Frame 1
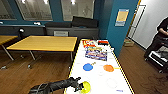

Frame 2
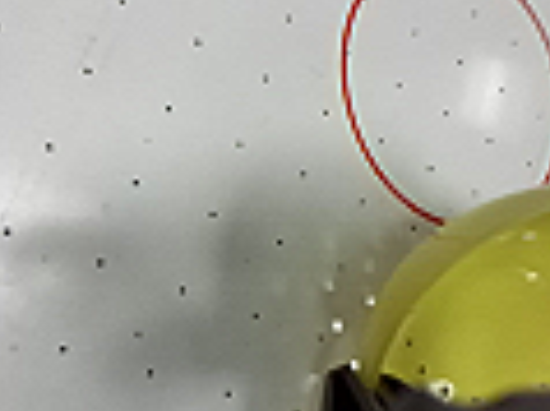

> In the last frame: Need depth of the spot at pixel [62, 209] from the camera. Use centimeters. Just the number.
12.5
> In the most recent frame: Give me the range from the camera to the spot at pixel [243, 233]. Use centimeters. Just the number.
14.3
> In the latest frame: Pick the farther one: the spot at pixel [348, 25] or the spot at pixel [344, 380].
spot at pixel [348, 25]
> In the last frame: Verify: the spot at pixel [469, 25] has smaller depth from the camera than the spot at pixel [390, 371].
no
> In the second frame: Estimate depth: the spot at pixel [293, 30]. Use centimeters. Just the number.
15.6
